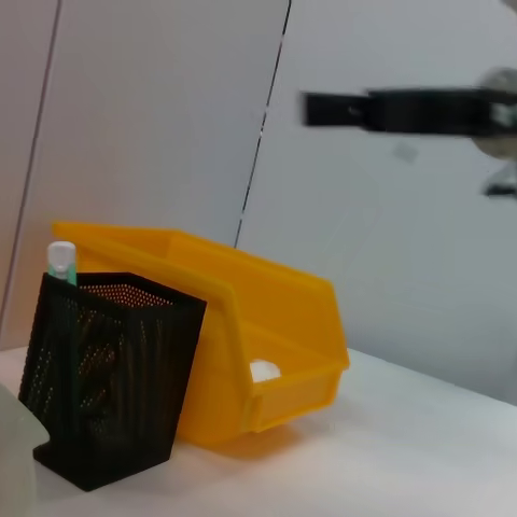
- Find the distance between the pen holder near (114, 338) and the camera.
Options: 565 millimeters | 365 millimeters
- 365 millimeters
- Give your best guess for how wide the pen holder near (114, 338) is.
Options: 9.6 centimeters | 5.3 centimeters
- 9.6 centimeters
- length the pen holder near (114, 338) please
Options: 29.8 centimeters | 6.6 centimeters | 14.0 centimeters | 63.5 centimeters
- 14.0 centimeters
